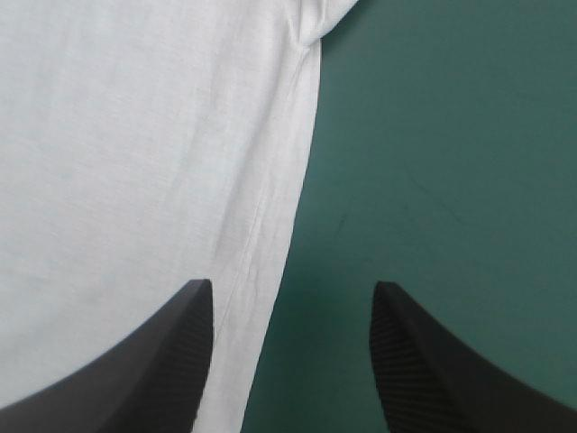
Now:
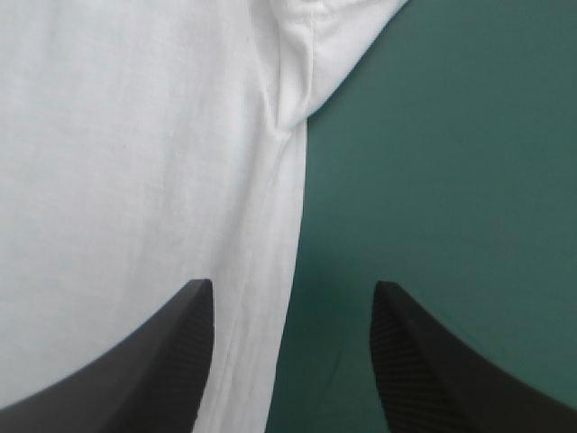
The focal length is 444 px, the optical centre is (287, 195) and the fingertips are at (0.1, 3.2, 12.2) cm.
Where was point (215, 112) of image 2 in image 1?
[251, 33]
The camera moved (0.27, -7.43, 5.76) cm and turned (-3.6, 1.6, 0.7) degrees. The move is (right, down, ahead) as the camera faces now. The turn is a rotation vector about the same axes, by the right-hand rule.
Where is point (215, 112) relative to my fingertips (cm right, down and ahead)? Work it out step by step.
Same point in image 1: (251, 33)
Lens distortion: small
With the camera's turn undone = (251, 33) rotated by (3.6, -1.6, -0.7) degrees = (235, 1)
Disparity in y = 1 - 112 = -111 px
Pixels from centre = 1 - 195 = -194 px
Depth = (focal length × move down - pixels from centre × move ahead) / disparity = (444 × (-7.43) - (-194) × 5.76) / (-111) = (-3298.92 - (-1117.44)) / (-111) = -2181.48 / (-111) = 19.7 cm
Right of the camera = (x - centre x) × depth / focal length = (215 - 287) × 19.7 / 444 = -3.2 cm
Down from the camera = (y - centre y) × depth / focal length = (112 - 195) × 19.7 / 444 = -3.7 cm
Offset = (right, down, depth) - fingertips = (-3.2, -3.7, 19.7) - (0.1, 3.2, 12.2) = (-3.3, -6.9, 7.5) cm
Between the fingers? no
